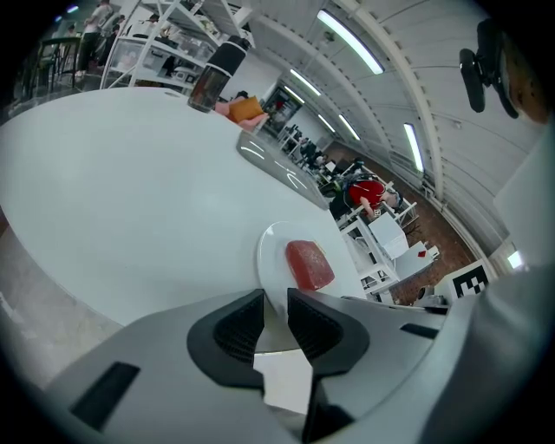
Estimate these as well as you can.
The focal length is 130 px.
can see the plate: yes
